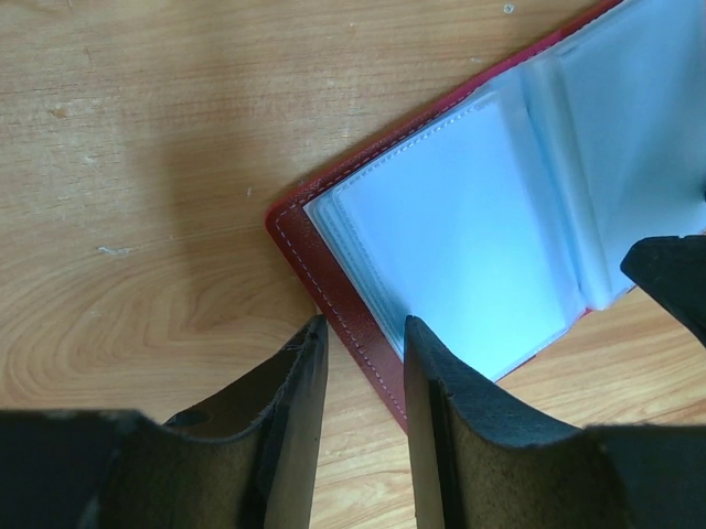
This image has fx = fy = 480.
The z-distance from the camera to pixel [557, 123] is 6 in.
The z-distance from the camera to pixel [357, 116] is 5 in.
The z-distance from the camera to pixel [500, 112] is 5 in.
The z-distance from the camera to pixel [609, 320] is 8 in.
